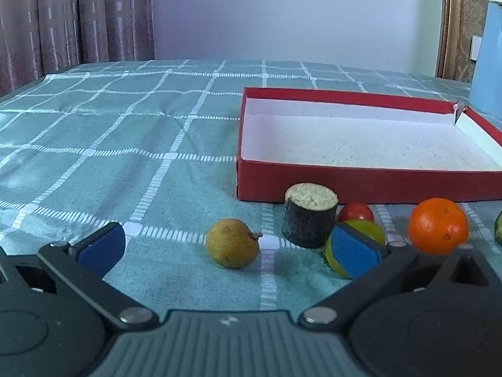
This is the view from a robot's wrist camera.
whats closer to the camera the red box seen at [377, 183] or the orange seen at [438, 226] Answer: The orange
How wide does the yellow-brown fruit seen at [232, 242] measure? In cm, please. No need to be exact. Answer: 3 cm
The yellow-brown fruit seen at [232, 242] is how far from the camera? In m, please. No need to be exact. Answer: 0.16 m
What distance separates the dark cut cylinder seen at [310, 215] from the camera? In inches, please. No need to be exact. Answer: 7 in
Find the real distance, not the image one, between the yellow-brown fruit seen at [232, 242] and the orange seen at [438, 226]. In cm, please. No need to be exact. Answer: 13 cm
